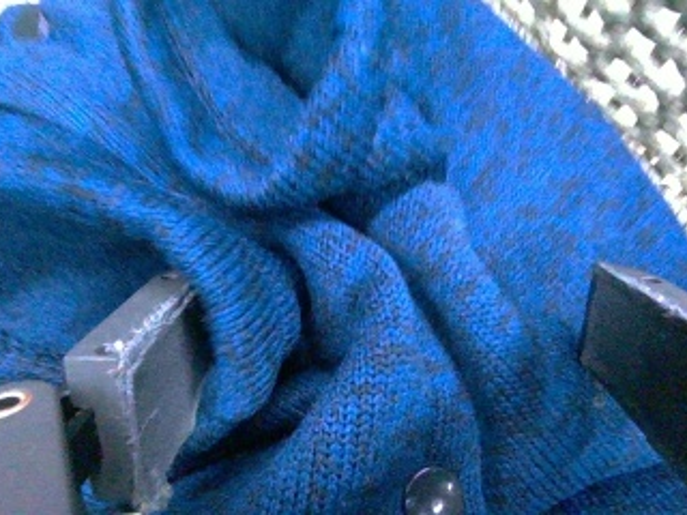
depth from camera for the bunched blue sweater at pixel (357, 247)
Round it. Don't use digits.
Four inches.
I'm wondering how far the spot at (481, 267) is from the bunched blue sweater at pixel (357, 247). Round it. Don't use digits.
One inch.
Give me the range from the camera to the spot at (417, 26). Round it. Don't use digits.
Five inches.
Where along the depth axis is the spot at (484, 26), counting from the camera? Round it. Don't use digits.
Five inches.
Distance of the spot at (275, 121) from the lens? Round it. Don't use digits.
Four inches.
